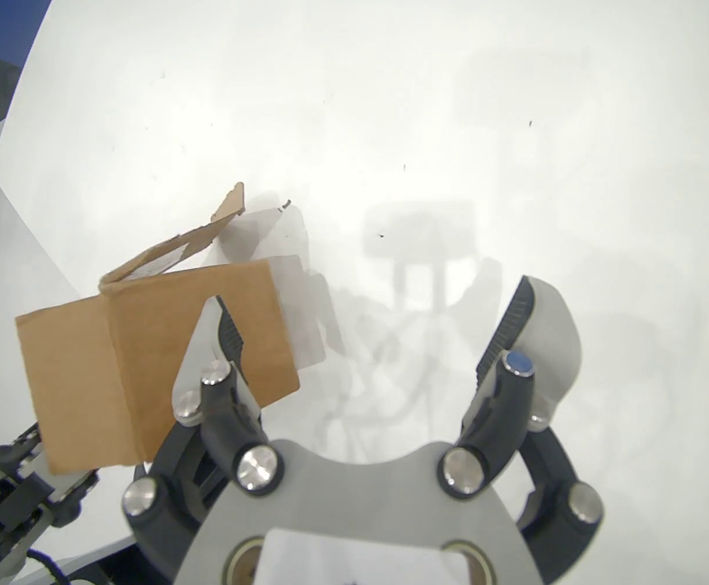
Query: Estimate the true distance between pixel (56, 323) and pixel (198, 409). Reply in plain English.
Result: It comes to 10.3 cm.
Query: Out of pixel (198, 409) and pixel (636, 406), which one is the farther away? Reply in plain English.
Result: Pixel (636, 406).
Query: Is it pixel (387, 179) or pixel (256, 444) that's farther from the camera? Reply in plain English.
Result: It would be pixel (387, 179).
Query: For this image, determine the depth of pixel (528, 95). Reply in plain English.
Result: It's about 15.4 cm away.
Query: Give me the range from the camera to pixel (56, 323). Reply in plain English.
Result: Somewhere near 11.8 cm.
